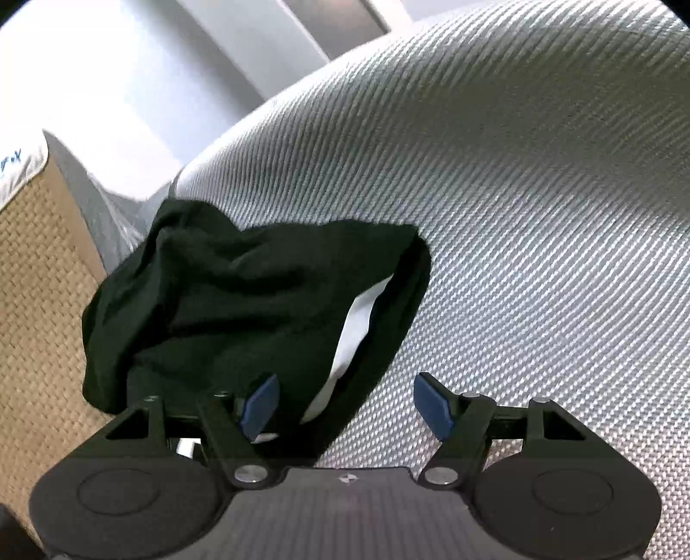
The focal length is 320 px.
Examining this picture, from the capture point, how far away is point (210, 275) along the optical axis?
22.9 centimetres

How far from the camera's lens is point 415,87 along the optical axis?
0.164m

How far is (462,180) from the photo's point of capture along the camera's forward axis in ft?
0.626

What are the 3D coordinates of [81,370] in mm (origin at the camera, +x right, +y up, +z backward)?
(-365, -93, -317)

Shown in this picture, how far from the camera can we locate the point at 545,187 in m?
0.163

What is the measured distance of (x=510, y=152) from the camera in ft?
0.541

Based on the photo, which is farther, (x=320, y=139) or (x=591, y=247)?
(x=320, y=139)

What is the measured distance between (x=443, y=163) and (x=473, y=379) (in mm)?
139

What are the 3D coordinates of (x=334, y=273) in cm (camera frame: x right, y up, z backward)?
(-0.9, 1.9, -21.1)

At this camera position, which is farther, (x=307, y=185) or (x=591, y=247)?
(x=307, y=185)

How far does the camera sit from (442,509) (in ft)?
0.151

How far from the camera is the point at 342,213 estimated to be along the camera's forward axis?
24.5 cm

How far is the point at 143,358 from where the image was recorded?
0.226 meters

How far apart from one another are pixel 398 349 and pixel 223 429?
144 mm

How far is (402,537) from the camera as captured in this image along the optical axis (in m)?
0.040

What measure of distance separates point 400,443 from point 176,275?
0.207m

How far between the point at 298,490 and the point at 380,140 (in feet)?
0.702

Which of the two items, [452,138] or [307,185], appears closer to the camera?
[452,138]

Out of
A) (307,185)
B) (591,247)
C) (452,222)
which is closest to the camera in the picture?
(591,247)

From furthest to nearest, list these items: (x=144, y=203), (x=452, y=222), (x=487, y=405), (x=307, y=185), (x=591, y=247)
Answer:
(x=144, y=203)
(x=307, y=185)
(x=452, y=222)
(x=591, y=247)
(x=487, y=405)

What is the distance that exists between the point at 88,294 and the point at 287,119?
364mm

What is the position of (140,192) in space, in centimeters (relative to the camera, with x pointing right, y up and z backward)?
(-41.7, 22.2, -51.6)

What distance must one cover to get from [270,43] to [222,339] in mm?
725
